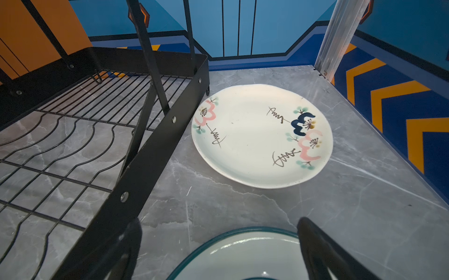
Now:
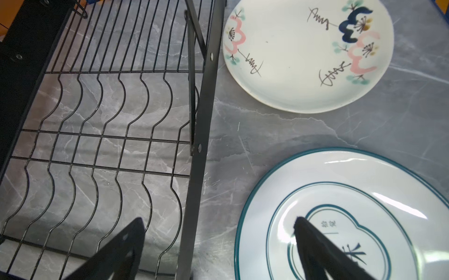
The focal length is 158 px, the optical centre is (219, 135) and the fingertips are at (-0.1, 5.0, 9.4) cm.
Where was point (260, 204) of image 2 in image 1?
out of view
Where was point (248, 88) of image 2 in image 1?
[204, 153]
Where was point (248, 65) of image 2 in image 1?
[211, 136]
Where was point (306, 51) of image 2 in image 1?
[264, 136]
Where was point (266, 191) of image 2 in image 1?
[189, 275]
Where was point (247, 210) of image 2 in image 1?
out of view
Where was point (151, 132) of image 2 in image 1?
[93, 178]
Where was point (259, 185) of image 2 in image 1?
[183, 266]
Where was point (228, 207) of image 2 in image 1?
out of view
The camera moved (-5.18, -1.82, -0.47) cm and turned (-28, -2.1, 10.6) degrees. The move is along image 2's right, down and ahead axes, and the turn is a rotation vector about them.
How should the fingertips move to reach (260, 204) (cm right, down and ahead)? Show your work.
Same point in image 1: out of view, so can't triangulate
Depth ≈ 16.8 cm
Right of the camera ≈ 4.4 cm
Down from the camera ≈ 6.9 cm
From the fingertips = (right, down, depth) − fingertips = (4.4, 6.9, 16.8) − (-0.1, 5.0, 9.4) = (4.5, 1.9, 7.4) cm
Is that point where the fingertips would close? no
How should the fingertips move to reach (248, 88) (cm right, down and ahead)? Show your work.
Same point in image 1: (204, 153)
Lens distortion: small
Corrected for the turn = (204, 153) rotated by (28, 2.1, -10.6) degrees = (205, 75)
Disparity in x = 205 − 248 = -43 px
Pixels from centre = 205 − 219 = -14 px
Depth = (focal length × move right − pixels from centre × move ahead) / disparity = (158 × (-5.18) − (-14) × (-0.47)) / (-43) = (-818.44 − 6.58) / (-43) = -825.02 / (-43) = 19.2 cm
Right of the camera ≈ 3.5 cm
Down from the camera ≈ -5.4 cm
From the fingertips = (right, down, depth) − fingertips = (3.5, -5.4, 19.2) − (-0.1, 5.0, 9.4) = (3.6, -10.4, 9.8) cm
Is that point where the fingertips would close? no
